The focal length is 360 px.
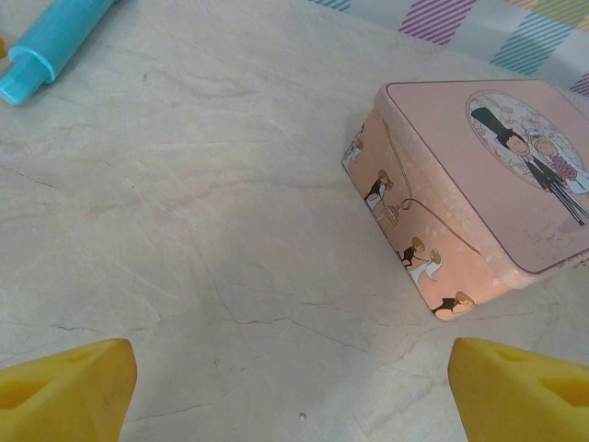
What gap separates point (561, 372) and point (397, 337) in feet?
0.66

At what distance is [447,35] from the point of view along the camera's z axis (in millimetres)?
563

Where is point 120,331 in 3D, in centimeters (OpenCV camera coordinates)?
(-9.9, 6.4, 21.0)

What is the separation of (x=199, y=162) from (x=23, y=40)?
15.7 cm

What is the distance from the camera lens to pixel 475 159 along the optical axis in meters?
0.26

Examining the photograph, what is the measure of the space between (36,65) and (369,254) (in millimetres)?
295

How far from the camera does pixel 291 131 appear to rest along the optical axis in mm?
348

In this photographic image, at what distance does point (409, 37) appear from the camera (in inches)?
21.29

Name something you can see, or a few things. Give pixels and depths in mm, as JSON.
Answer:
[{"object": "tin", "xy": [479, 156], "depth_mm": 267}]

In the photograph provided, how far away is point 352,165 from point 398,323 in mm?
145

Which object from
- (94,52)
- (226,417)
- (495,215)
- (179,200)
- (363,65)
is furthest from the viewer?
(363,65)

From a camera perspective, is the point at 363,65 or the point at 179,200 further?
the point at 363,65

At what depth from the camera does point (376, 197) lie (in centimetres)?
31.1

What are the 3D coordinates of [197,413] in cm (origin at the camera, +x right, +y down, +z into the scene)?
(-5.1, 10.7, 19.9)

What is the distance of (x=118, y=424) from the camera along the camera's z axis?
87 millimetres

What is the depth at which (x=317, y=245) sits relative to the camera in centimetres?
28.5

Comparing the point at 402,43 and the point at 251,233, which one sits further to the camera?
the point at 402,43

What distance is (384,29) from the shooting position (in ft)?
1.74
